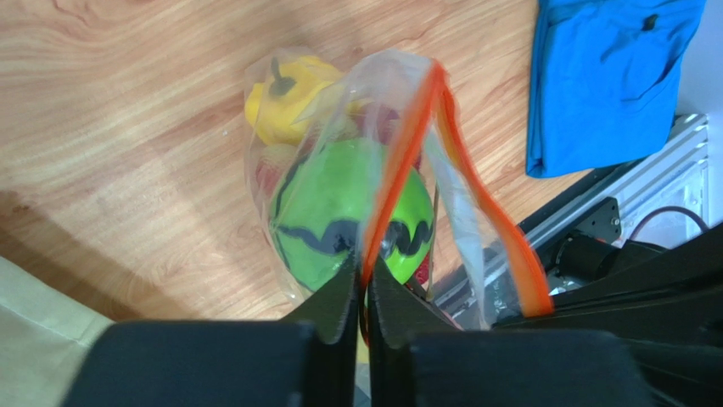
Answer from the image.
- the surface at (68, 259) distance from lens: 273 millimetres
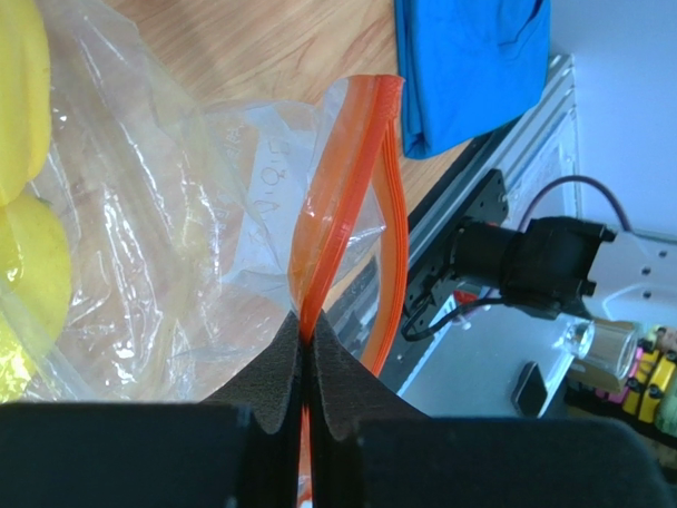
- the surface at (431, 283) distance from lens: 486 millimetres
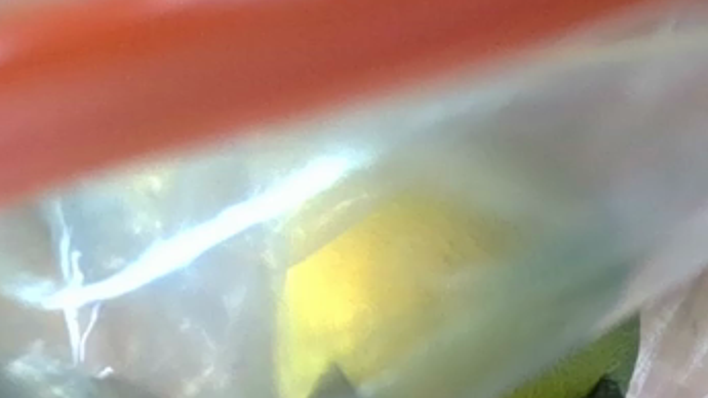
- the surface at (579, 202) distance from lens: 147 millimetres
